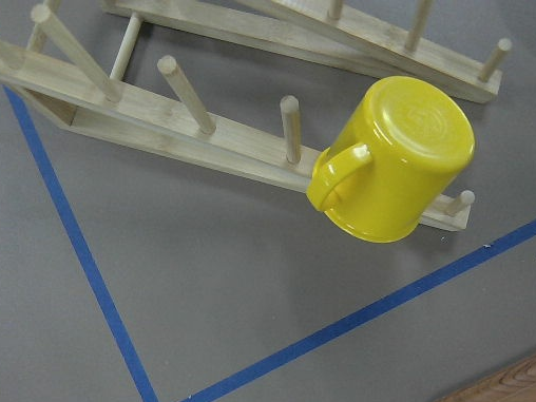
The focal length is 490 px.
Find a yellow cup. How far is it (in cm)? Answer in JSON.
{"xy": [393, 157], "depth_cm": 24.6}
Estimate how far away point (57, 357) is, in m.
0.355
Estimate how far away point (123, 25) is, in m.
0.383
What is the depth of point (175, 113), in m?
0.300
